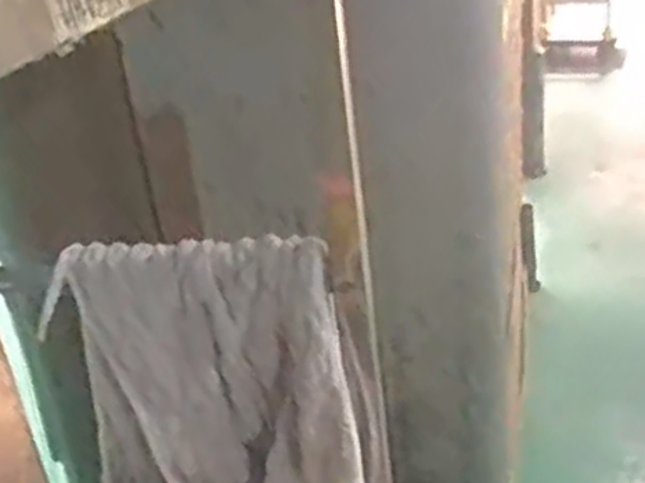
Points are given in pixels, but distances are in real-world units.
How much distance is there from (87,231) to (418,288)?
0.587 metres

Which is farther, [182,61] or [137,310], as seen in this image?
[182,61]

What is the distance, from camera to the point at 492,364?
1.789m

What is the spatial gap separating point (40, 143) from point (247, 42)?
39.3 cm

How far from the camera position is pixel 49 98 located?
1.548 m

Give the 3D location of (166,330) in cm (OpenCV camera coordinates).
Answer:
(-16.5, 9.5, 97.6)

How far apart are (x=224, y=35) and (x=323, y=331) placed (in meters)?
0.683

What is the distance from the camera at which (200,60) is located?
1504 mm

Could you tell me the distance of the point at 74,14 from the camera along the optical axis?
14.82 inches

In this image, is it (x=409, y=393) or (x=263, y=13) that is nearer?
(x=263, y=13)

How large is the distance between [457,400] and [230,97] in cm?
72.5

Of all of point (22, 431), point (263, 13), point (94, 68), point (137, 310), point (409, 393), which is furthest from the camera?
point (409, 393)

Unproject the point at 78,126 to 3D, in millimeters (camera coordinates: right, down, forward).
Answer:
(-401, -186, 1571)

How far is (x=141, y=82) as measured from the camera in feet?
5.138

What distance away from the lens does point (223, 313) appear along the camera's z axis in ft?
3.173

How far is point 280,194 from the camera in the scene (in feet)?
5.026

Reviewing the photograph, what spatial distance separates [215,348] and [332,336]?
0.446ft

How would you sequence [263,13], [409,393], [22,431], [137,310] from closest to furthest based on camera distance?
[22,431], [137,310], [263,13], [409,393]

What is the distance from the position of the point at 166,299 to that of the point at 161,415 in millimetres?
146

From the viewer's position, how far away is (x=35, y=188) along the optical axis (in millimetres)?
1616

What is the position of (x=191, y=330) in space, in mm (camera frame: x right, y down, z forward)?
(-139, 96, 980)

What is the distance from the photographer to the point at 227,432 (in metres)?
1.035

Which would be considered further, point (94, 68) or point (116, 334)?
point (94, 68)
